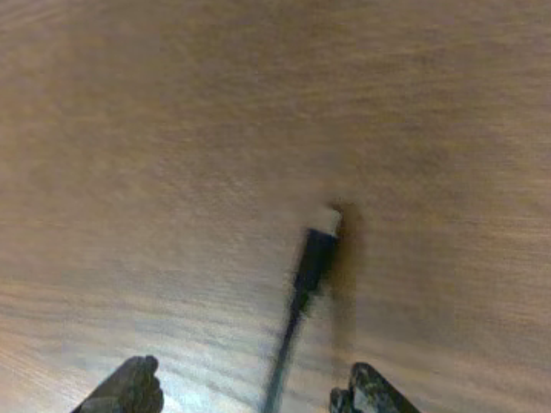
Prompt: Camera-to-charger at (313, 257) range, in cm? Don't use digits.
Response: Fifteen centimetres.

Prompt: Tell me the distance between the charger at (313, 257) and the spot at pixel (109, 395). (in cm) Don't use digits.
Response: Nine centimetres.

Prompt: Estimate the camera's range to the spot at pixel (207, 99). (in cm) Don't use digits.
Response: Eighteen centimetres.

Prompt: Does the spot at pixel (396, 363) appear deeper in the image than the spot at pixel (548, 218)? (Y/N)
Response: Y.

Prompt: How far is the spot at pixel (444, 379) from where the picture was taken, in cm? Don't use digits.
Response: Thirteen centimetres.

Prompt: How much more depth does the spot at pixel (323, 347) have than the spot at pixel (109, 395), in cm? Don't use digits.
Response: Eight centimetres.

